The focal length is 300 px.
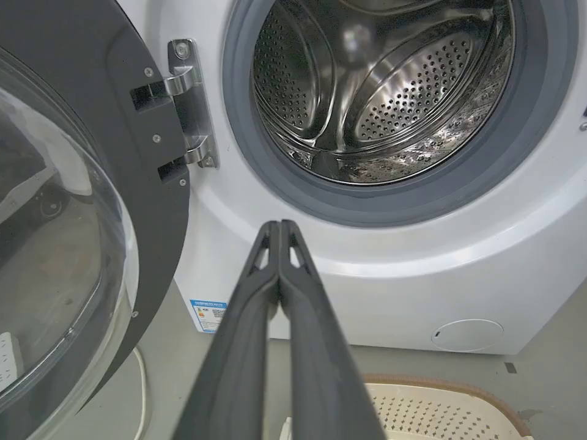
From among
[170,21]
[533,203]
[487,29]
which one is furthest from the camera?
[487,29]

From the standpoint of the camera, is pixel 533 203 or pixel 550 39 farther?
pixel 533 203

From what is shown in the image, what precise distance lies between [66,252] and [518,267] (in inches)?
20.84

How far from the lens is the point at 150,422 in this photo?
20.33 inches

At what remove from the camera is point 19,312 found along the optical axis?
0.857ft

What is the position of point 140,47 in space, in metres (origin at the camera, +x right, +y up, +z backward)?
(-0.126, 0.142, -0.235)

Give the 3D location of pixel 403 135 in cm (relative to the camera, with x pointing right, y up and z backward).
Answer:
(25.5, 19.7, -69.5)

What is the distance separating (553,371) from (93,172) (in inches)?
31.04

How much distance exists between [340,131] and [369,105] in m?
0.09

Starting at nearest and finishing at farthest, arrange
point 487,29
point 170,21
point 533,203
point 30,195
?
point 30,195 < point 170,21 < point 533,203 < point 487,29

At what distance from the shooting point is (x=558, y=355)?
0.57 metres

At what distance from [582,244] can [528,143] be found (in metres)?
0.17

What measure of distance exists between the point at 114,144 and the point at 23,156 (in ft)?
0.20

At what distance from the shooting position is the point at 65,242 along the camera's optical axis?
0.26 m

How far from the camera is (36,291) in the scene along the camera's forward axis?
0.873ft

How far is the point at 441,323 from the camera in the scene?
502 millimetres

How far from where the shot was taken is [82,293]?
11.12 inches

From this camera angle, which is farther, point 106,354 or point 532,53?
point 532,53

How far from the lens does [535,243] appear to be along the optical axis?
372 mm

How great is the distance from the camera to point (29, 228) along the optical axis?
24.1 cm

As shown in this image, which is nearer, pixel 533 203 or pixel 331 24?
pixel 533 203

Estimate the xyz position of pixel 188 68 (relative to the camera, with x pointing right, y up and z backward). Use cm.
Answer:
(-10.7, 15.4, -29.4)

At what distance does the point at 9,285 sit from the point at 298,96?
603 millimetres
